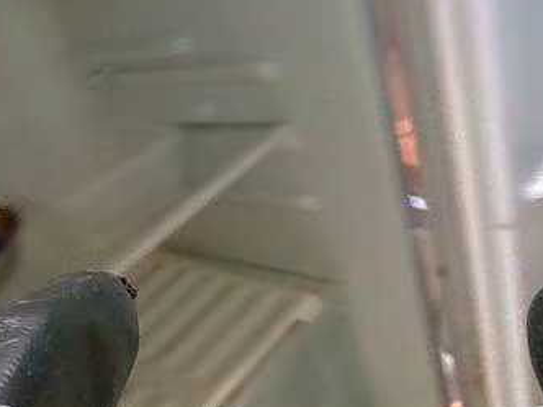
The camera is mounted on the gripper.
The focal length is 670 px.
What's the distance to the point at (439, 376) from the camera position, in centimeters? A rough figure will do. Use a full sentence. In camera coordinates, the point at (439, 376) has a depth of 65 cm.
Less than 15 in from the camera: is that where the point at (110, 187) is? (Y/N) N
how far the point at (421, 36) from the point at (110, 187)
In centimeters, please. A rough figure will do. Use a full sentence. Taking depth into account, the point at (421, 36) and the point at (110, 187) are 24 cm apart.
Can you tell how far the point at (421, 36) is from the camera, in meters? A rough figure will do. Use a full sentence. From the lens, the point at (421, 36) is about 0.44 m away.
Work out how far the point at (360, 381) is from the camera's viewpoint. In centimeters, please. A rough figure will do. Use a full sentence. Seen from the camera, the point at (360, 381) lies at a depth of 70 cm.
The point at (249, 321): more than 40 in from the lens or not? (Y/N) N
